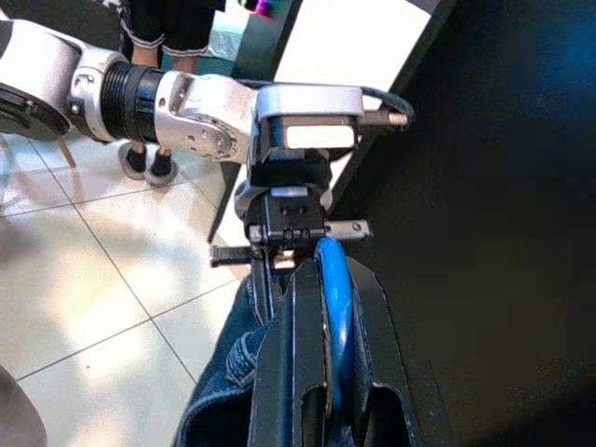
Tell me the distance between the spot at [419, 415] and the blue hook at [333, 306]. Round it.
3 cm
Distance of the blue hook at [333, 306] from the lens? Round it.
8 cm
How much extra distance from the camera does the spot at [54, 101] have compared with the spot at [329, 399]? Round it.
19 cm
Any idea how far the spot at [54, 101] is from the spot at [373, 276]? Round it.
27 cm
Estimate how far from the lens the spot at [373, 276] is. Round it.
9 cm
Out of the spot at [419, 415] and the spot at [34, 117], which one is the farther away?
the spot at [34, 117]
